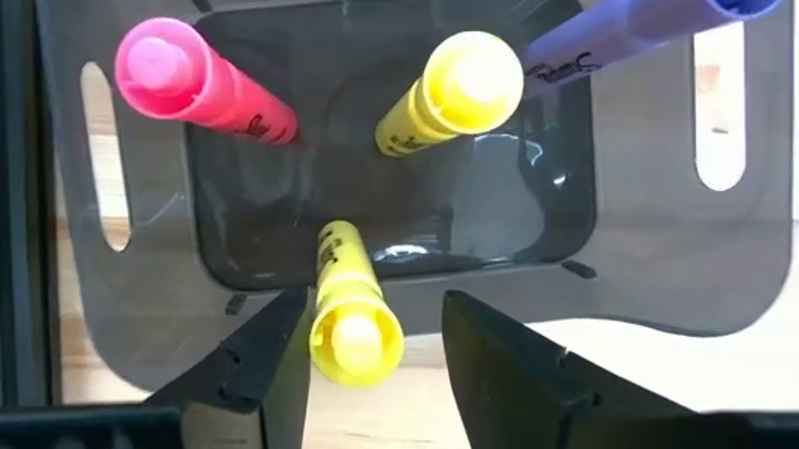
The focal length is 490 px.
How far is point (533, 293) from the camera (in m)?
0.21
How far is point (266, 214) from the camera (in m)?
0.21
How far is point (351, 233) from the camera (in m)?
0.19
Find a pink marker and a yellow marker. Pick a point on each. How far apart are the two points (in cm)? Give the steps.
Pink marker: pixel (179, 84), depth ~ 8.7 cm
Yellow marker: pixel (462, 100), depth ~ 8.6 cm
Offset in the image plane ~ 5.1 cm
Depth offset = 8.7 - 8.6 = 0.1 cm
Straight-line distance = sqrt(offset in the image plane**2 + depth offset**2) = sqrt(5.1**2 + 0.1**2) = 5.1 cm
